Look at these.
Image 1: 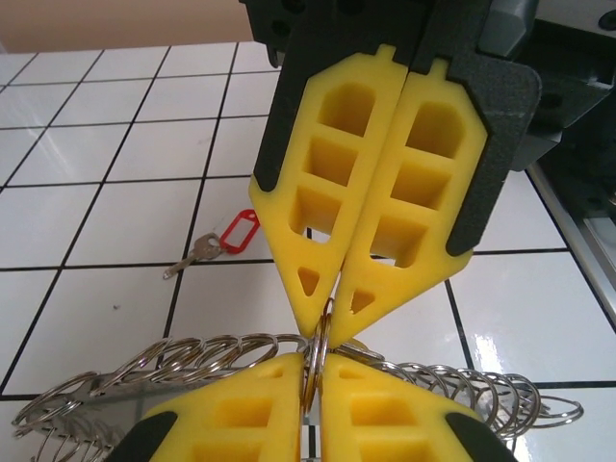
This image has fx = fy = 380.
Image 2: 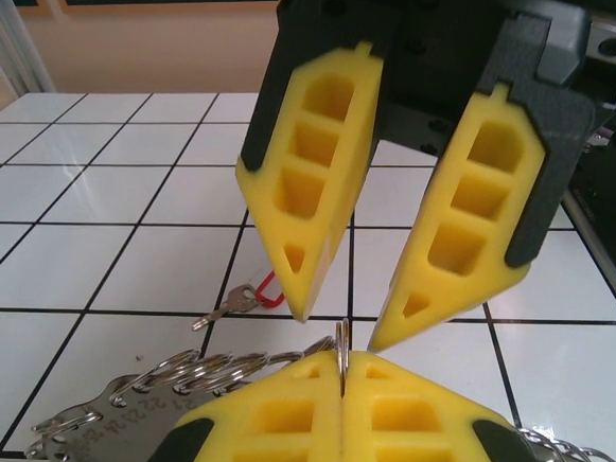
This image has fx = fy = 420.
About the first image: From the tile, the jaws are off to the left as seen in the photo.
